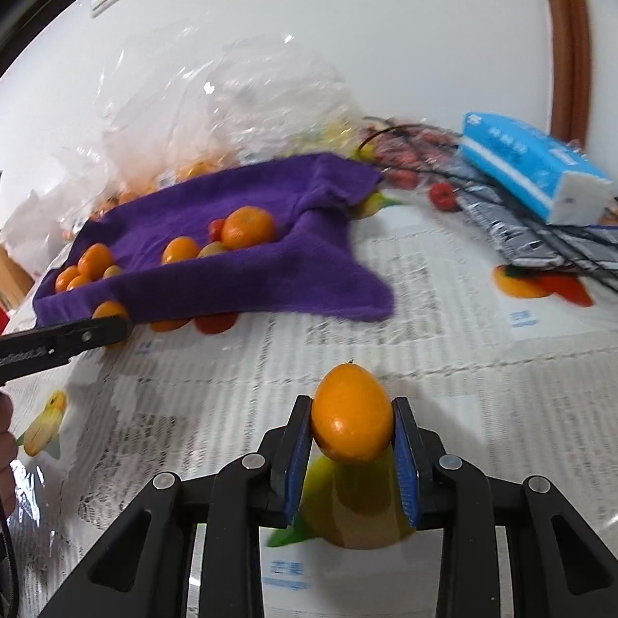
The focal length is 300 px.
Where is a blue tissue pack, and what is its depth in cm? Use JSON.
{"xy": [550, 177], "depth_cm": 17.7}
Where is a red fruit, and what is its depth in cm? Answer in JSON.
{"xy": [442, 194], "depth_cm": 24.1}
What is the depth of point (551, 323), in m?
0.15
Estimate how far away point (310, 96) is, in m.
0.24
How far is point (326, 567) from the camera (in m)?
0.08
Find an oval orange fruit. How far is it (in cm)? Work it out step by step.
Position in the image: (352, 407)
Endpoints: (311, 413), (392, 413)
Size in the image = 392 - 311 = 81 px
True size ≈ 3.0 cm
Distance from the camera = focal length · true size / size in the image = 300 · 3.0 / 81 = 11.1 cm
